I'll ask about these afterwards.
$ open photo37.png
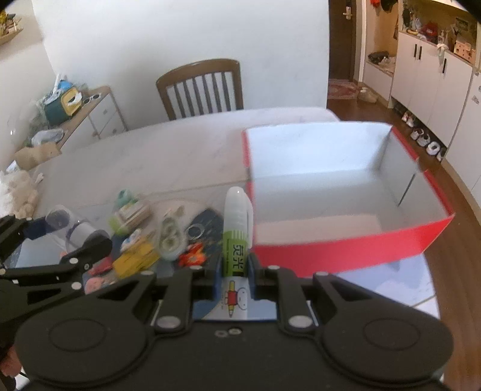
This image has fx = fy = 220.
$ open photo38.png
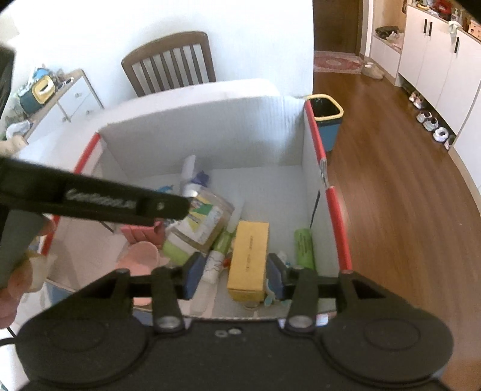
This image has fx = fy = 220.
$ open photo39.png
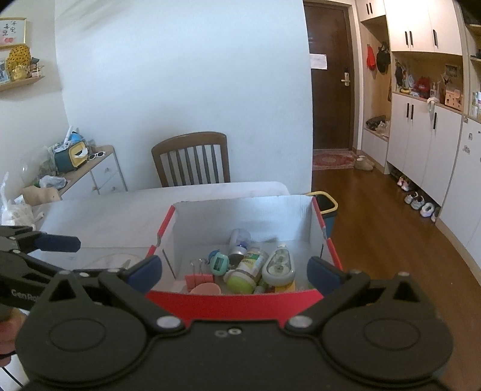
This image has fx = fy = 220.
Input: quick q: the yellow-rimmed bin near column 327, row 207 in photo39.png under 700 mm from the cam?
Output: nope
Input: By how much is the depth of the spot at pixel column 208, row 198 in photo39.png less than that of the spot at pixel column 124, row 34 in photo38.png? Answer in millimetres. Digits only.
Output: 119
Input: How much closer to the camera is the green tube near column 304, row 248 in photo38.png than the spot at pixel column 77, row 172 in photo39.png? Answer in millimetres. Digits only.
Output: 779
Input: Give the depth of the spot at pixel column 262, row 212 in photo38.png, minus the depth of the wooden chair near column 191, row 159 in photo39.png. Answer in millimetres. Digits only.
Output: -1055
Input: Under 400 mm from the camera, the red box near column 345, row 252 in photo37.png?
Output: yep
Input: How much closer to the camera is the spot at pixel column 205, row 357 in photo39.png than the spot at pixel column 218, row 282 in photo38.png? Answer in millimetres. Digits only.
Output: 184
